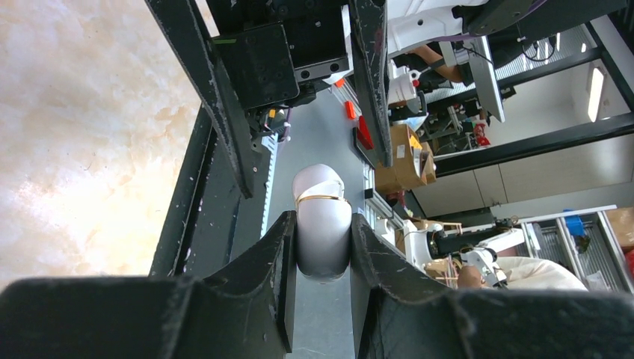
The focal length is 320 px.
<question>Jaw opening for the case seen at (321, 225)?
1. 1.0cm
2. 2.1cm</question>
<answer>2</answer>
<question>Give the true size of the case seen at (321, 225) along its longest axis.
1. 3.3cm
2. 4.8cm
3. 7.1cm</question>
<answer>2</answer>
